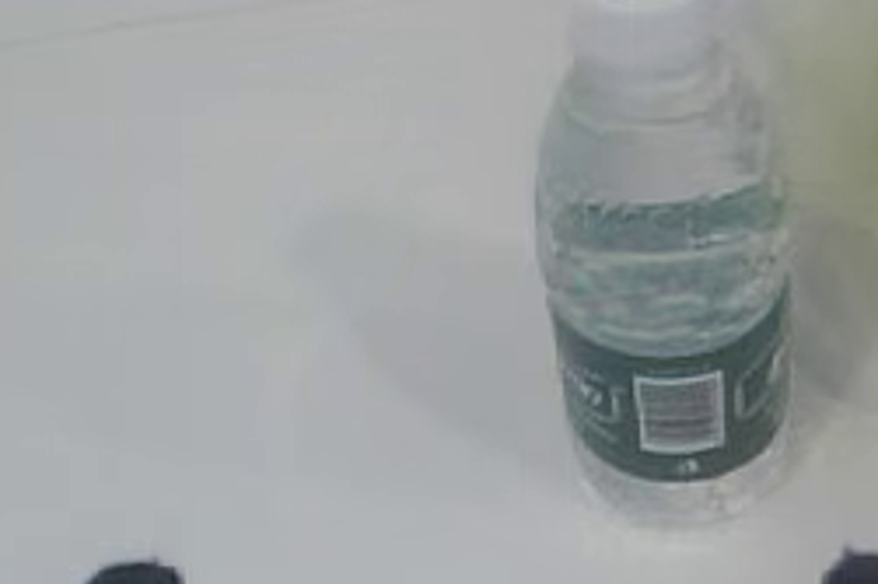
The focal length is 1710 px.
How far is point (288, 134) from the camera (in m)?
0.572
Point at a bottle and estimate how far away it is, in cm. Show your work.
Pixel: (659, 173)
Edge pixels: (541, 235), (781, 208)
Apparent span = √((781 − 541)² + (235 − 208)²) = 242 px
Physical span ≈ 5.4 cm
Depth = focal length × physical span ÷ apparent span = 1710 × 5.4 ÷ 242 = 38.2 cm
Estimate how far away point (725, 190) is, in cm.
37.2
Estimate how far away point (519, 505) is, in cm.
46.7
